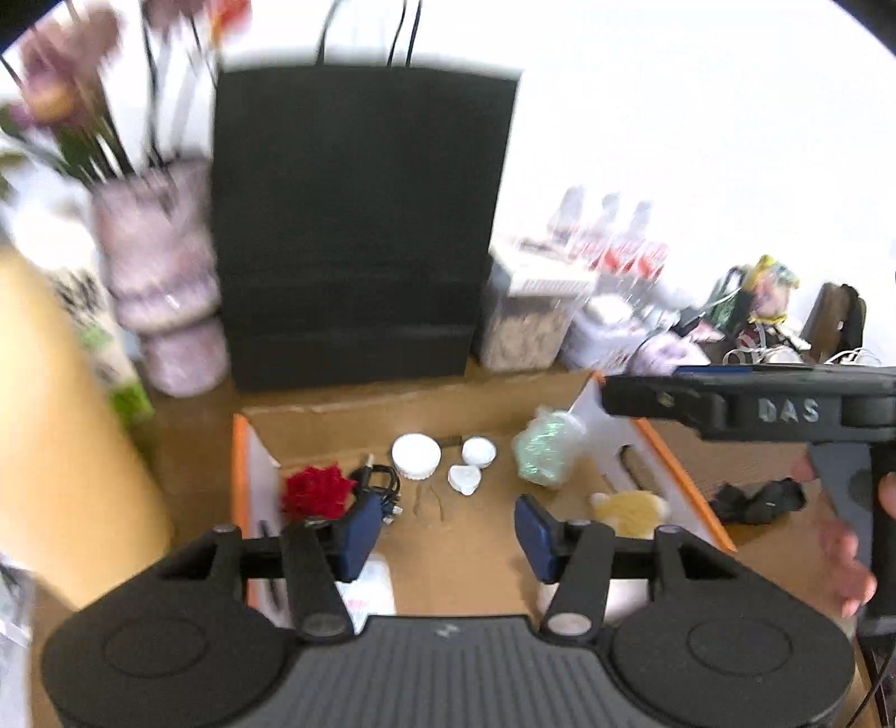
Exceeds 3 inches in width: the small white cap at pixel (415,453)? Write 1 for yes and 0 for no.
0
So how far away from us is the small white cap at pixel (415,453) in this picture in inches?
14.0 inches.
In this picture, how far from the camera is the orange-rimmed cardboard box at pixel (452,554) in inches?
12.1 inches.
